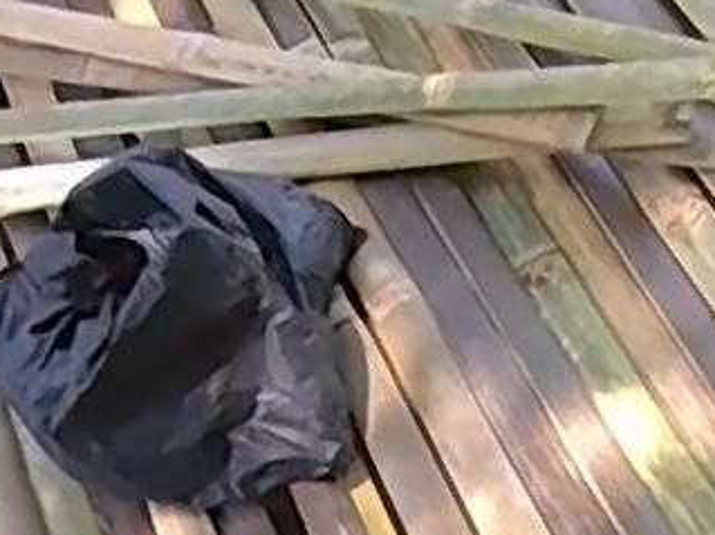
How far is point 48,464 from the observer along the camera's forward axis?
27.51 inches

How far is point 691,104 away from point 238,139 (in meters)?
0.262

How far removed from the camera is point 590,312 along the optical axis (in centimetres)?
70.1

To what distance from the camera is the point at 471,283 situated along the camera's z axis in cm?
71.4

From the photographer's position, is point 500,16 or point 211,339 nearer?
point 211,339

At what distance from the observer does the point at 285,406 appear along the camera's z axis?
0.653 metres

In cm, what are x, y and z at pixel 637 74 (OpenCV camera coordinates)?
(15.2, -10.5, 71.2)

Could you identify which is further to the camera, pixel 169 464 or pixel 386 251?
pixel 386 251

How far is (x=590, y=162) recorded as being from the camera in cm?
75.4

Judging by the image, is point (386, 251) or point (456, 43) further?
point (456, 43)

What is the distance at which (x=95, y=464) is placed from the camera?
654mm

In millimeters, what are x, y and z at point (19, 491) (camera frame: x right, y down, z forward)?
(-178, 118, 703)

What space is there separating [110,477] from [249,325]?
0.105m

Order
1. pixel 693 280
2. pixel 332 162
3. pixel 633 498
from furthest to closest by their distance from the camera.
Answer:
pixel 332 162 > pixel 693 280 > pixel 633 498

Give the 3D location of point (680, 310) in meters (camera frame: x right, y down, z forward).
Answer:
(0.170, 0.023, 0.692)

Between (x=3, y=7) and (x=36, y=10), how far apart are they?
4.0cm

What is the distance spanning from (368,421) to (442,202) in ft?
0.482

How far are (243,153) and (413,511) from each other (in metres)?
0.249

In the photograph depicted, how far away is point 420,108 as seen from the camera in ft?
2.421

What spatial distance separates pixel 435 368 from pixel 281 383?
8.3cm

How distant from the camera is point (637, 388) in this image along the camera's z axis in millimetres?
671

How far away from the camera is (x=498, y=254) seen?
0.732 metres

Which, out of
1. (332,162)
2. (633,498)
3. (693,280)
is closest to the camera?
(633,498)
